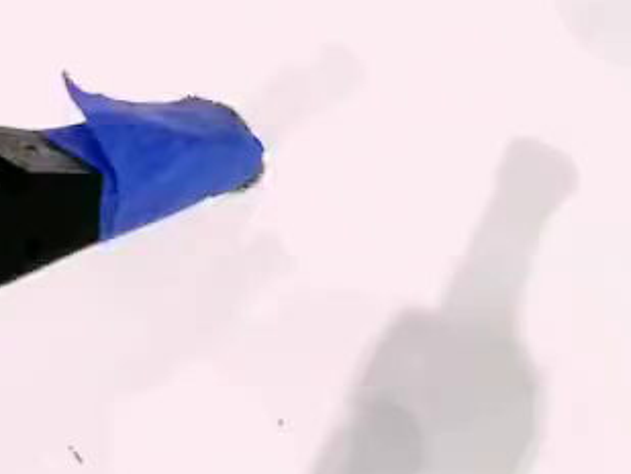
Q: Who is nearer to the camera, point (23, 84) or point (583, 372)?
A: point (583, 372)
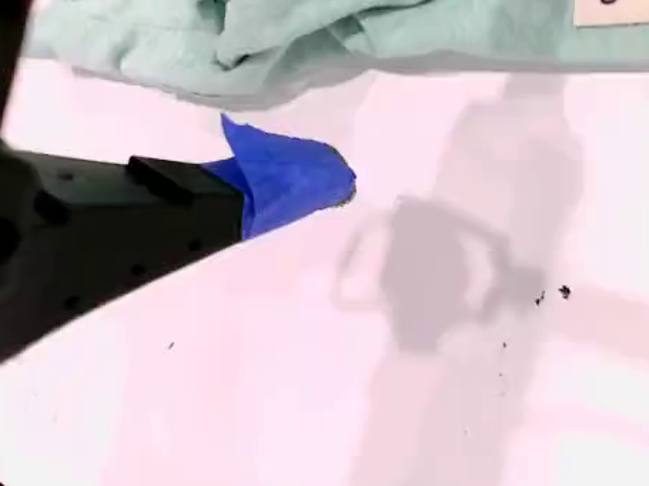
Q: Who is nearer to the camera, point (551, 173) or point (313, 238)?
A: point (551, 173)
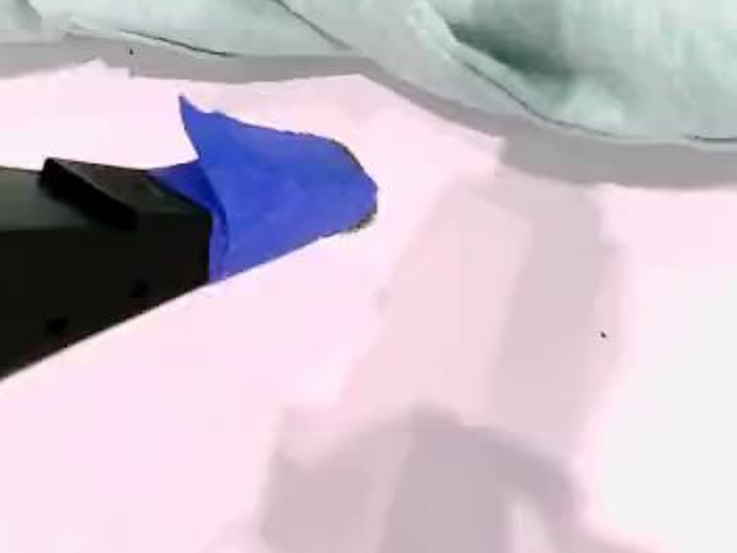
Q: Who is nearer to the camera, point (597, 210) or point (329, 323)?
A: point (597, 210)
